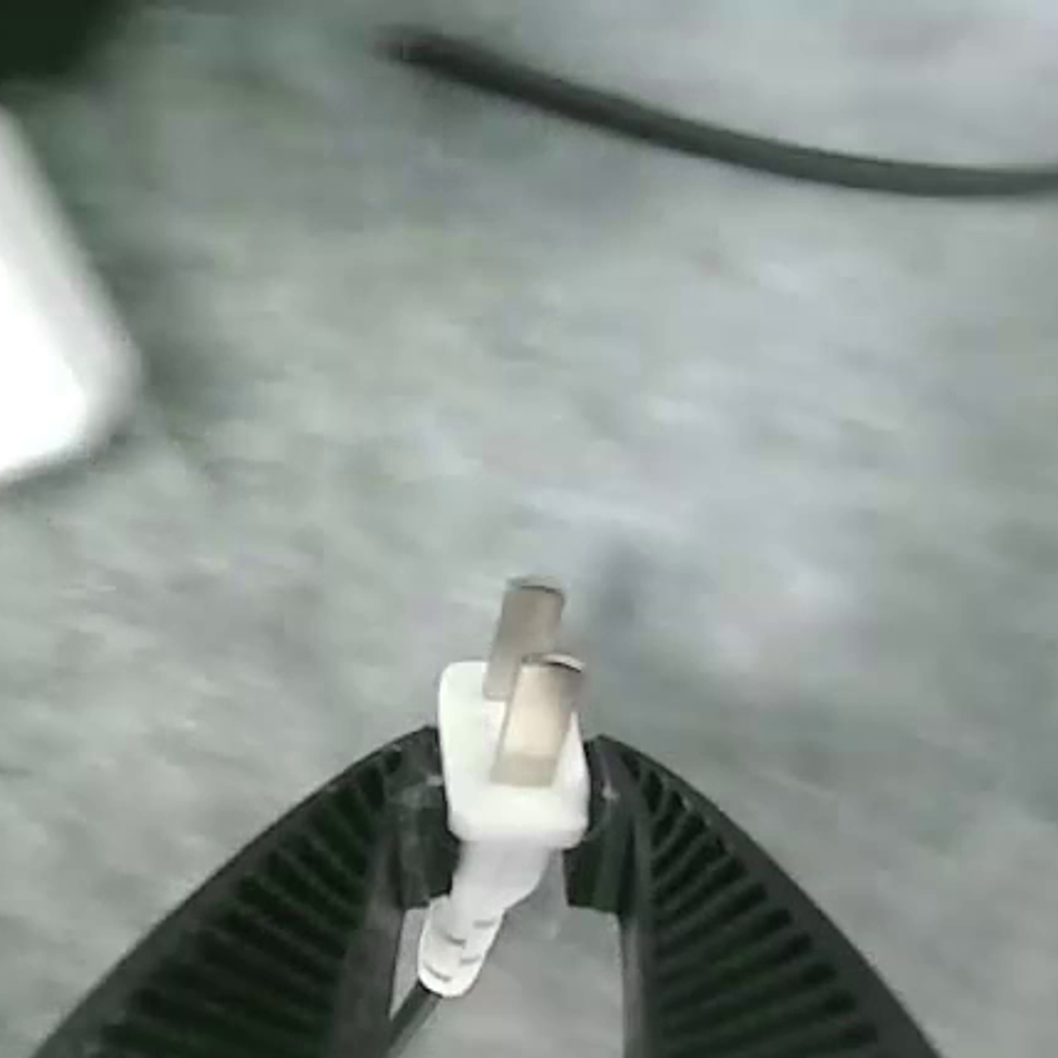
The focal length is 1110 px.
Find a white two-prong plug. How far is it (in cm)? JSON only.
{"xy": [515, 765], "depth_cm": 11.6}
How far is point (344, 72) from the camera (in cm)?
11.6
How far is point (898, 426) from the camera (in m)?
0.14
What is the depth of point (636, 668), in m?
0.15
